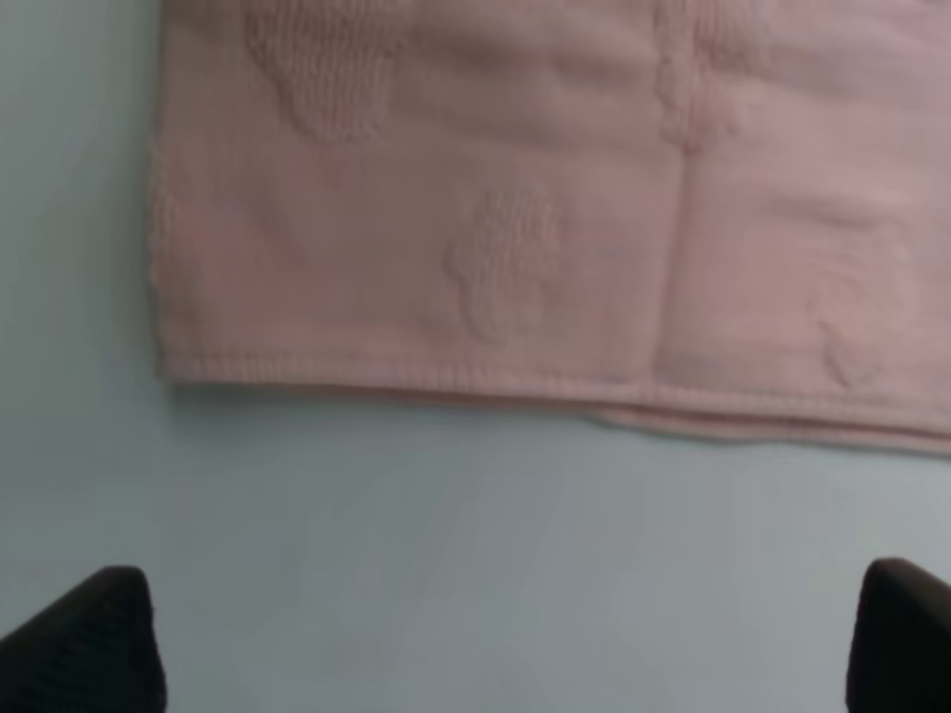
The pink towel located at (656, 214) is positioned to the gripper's right.
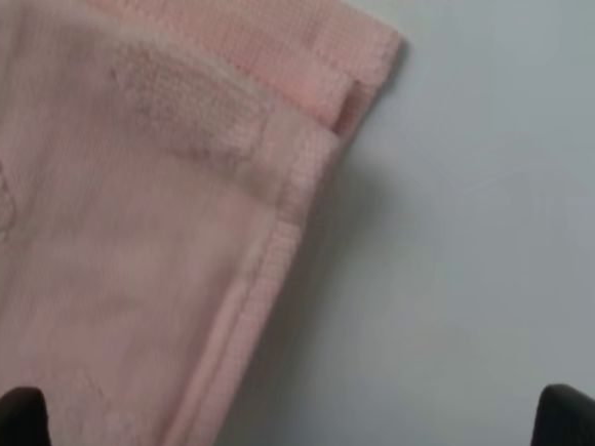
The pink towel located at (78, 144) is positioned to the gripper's left.
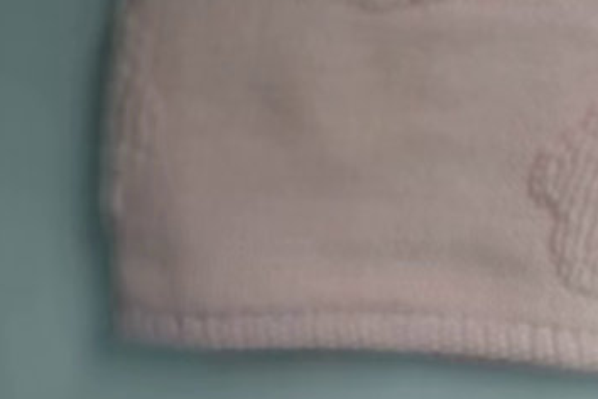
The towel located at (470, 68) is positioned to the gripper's right.
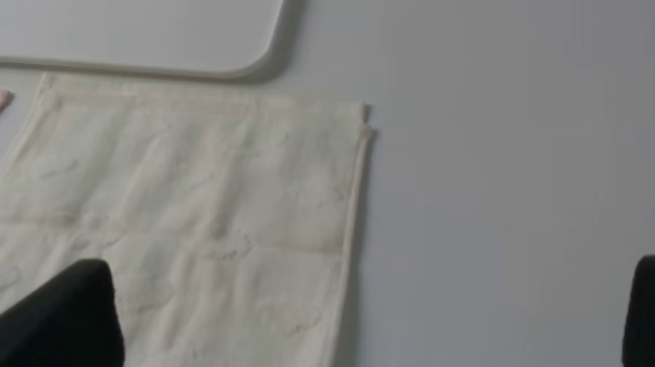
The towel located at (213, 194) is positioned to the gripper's left.
